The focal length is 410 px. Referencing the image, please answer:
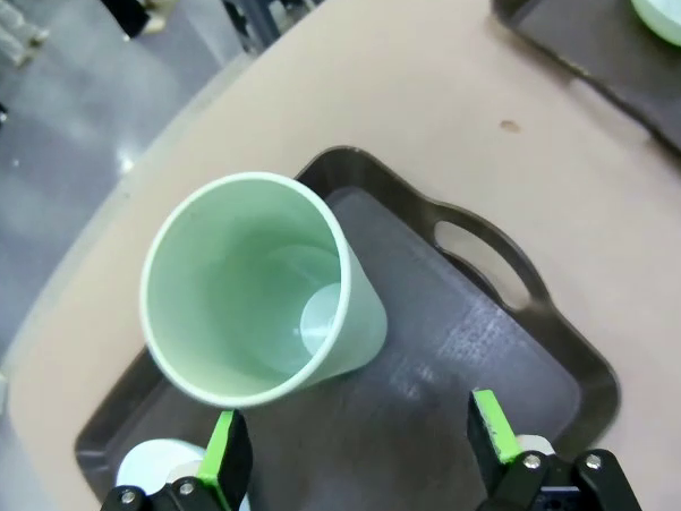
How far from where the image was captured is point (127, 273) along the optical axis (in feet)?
1.041

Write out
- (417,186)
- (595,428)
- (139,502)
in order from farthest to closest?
(417,186) > (595,428) > (139,502)

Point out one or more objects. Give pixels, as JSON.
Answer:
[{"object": "pale green cup", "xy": [256, 291]}, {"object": "pale blue bowl", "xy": [154, 463]}]

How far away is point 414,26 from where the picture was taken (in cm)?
34.2

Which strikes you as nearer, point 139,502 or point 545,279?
point 139,502

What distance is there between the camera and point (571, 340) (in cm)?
24.4

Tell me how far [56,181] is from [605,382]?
176.6 centimetres

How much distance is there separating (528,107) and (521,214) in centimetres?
10.0

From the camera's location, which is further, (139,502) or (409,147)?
(409,147)

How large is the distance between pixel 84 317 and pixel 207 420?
149 mm

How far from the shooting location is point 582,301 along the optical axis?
0.270m

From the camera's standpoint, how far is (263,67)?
35.0 centimetres

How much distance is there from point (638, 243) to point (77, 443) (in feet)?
1.638

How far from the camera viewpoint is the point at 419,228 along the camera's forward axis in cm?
29.2

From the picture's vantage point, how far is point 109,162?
1318 mm

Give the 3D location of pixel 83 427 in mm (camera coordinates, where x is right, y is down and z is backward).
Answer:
(-217, 145, -278)

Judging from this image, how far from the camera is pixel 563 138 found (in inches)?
11.80

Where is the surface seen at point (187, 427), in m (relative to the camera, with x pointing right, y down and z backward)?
(-0.116, 0.131, -0.279)
